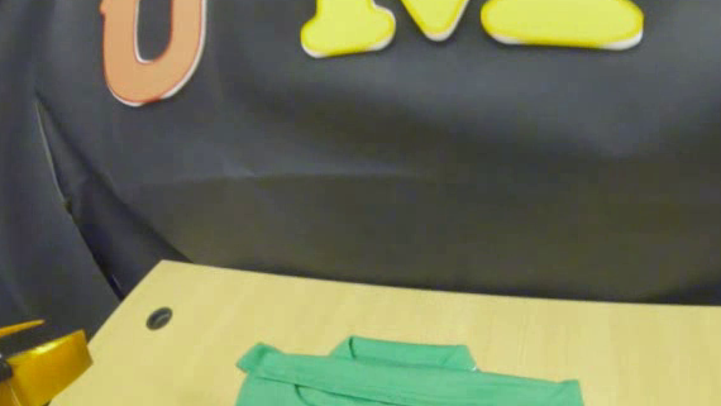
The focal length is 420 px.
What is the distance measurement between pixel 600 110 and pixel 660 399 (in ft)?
1.18

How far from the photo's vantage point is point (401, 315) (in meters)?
0.52

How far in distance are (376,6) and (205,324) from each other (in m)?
0.53

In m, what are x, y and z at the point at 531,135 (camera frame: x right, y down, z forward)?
(0.168, -0.082, 0.382)

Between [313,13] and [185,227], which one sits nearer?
[313,13]

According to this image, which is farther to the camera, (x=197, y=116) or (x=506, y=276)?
(x=197, y=116)

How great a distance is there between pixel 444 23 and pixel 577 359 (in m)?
0.44

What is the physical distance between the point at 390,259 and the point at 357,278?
7.6cm

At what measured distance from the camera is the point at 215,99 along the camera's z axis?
0.52 m

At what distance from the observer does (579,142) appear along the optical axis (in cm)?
36.3

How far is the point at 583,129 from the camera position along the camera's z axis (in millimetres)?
355

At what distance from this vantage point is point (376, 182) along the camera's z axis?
0.49 metres

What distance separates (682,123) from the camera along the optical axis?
0.991 ft

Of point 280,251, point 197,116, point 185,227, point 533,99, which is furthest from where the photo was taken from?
point 185,227

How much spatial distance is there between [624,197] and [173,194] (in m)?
0.66

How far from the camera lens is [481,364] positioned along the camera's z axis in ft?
1.36

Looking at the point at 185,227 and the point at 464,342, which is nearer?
the point at 464,342

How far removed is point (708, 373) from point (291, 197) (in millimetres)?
588

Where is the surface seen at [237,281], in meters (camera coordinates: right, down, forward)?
(-0.216, 0.137, 0.658)

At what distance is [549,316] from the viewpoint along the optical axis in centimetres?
45.6

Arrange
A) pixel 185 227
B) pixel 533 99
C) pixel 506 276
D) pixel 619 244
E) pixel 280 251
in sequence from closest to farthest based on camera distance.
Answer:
1. pixel 533 99
2. pixel 619 244
3. pixel 506 276
4. pixel 280 251
5. pixel 185 227

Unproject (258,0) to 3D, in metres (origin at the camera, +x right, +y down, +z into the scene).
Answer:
(-0.149, -0.280, 0.433)

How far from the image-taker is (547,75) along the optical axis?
34.8 cm
